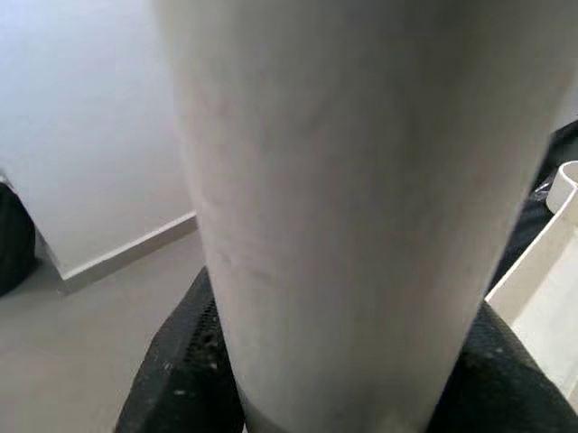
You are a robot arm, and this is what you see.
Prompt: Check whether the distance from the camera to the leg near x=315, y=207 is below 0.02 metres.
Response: No

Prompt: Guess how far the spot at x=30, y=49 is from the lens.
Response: 0.778 metres

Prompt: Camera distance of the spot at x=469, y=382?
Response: 0.063 metres

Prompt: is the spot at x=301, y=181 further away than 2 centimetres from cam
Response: Yes

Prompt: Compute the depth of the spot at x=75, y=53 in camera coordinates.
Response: 0.822 metres

